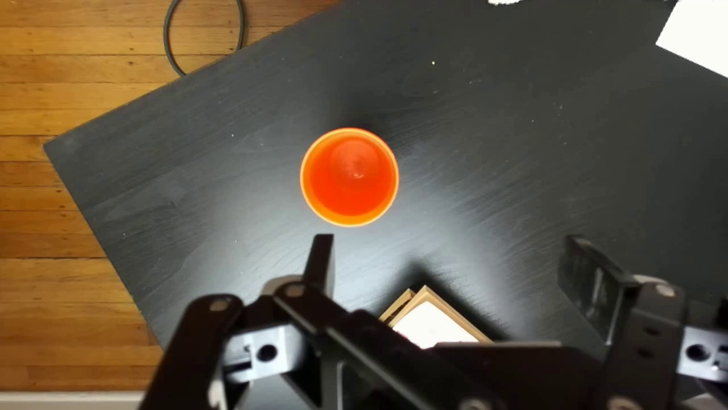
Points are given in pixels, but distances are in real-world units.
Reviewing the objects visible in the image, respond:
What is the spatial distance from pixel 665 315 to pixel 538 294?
381mm

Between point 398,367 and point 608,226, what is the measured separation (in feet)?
1.437

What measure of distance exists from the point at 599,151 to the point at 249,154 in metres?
0.354

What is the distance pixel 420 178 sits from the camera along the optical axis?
1.406ft

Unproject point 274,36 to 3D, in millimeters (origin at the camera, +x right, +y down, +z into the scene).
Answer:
(-88, -163, 399)

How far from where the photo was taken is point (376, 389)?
8.0 cm

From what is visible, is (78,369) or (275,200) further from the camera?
(78,369)

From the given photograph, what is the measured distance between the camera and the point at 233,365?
105mm

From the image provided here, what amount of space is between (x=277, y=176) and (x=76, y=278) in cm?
77.7

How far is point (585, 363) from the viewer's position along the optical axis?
9.0 centimetres

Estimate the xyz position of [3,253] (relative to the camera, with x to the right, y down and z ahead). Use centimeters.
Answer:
(-79.9, 10.3, 92.0)

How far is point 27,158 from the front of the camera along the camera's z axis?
87.5 centimetres

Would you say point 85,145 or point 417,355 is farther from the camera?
point 85,145

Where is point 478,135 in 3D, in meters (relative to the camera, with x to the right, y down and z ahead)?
(0.112, -0.071, 0.420)

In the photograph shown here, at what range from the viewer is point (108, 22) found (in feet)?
2.677

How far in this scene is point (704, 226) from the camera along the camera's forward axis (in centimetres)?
44.1

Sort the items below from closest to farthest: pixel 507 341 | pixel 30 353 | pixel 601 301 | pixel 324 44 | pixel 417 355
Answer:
pixel 417 355, pixel 601 301, pixel 324 44, pixel 507 341, pixel 30 353

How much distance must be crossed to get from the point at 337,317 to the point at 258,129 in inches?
13.82

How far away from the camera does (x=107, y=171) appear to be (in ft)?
1.391

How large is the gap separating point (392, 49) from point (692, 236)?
14.63 inches

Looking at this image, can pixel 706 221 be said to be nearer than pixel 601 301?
No

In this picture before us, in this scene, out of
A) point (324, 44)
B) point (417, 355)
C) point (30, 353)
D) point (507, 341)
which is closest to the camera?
point (417, 355)

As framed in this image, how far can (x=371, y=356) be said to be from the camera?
3.28 inches
